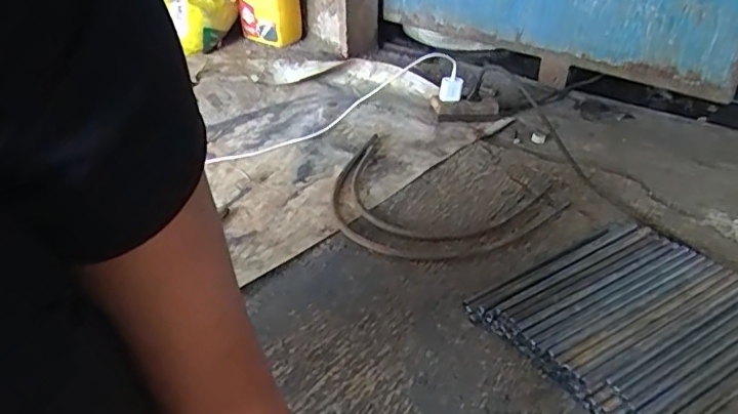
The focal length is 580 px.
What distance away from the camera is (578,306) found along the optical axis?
2.364 ft

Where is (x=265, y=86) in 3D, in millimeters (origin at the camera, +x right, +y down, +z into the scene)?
(-252, -295, 1420)

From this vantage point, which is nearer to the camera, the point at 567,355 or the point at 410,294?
the point at 567,355

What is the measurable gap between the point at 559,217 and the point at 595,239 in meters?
0.100

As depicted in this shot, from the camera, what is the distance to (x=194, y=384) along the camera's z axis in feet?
0.968

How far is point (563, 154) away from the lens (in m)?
1.083

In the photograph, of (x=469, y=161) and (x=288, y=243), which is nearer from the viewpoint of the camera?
(x=288, y=243)

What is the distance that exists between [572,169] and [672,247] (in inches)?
10.96

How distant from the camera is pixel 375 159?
1.155 m

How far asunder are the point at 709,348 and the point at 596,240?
0.225m

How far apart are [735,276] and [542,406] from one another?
33.0 centimetres

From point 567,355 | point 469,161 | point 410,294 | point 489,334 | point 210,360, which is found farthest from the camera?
point 469,161

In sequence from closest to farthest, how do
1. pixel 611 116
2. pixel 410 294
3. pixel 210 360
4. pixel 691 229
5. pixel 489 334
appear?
1. pixel 210 360
2. pixel 489 334
3. pixel 410 294
4. pixel 691 229
5. pixel 611 116

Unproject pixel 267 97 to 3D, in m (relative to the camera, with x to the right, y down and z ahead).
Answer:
(-0.244, -0.261, 1.388)

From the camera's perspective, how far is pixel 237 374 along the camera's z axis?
0.997 ft

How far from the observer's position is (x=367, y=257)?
2.907ft

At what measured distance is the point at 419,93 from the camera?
142.6 centimetres

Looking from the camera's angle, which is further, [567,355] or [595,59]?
[595,59]

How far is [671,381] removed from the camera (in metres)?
0.636

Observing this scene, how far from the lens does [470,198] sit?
1015 millimetres

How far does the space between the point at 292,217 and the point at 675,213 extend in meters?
0.631

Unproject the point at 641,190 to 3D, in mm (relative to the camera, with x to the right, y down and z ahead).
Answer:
(478, -30, 1020)

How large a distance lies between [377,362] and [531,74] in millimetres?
1004
